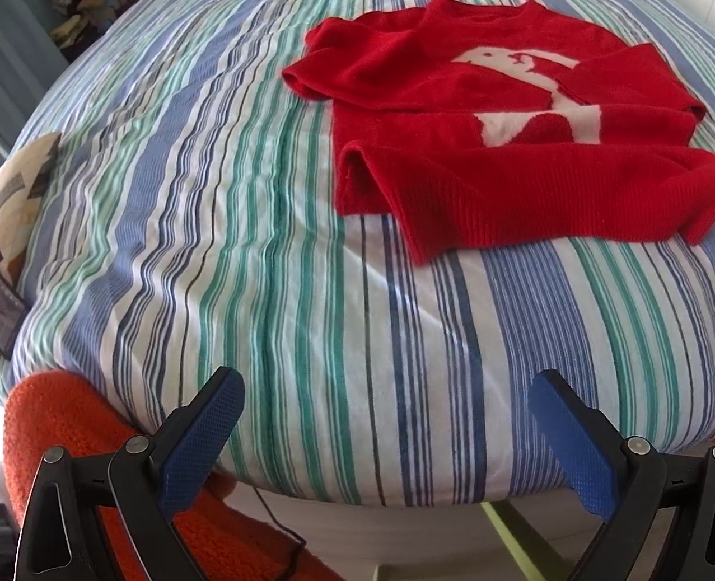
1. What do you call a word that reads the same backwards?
A palindrome
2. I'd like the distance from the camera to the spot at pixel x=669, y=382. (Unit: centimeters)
14.4 cm
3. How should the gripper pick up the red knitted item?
Pinch a fold gently, lift slowly
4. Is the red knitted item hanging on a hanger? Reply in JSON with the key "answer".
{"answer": "no"}
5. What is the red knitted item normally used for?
It is worn on the upper body to keep warm.
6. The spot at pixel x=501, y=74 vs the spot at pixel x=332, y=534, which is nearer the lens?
the spot at pixel x=501, y=74
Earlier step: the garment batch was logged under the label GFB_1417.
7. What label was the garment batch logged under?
The garment batch was logged under the label GFB_1417.
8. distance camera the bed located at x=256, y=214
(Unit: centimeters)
24.6 cm
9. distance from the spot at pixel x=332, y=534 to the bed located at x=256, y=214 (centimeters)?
63.5 cm
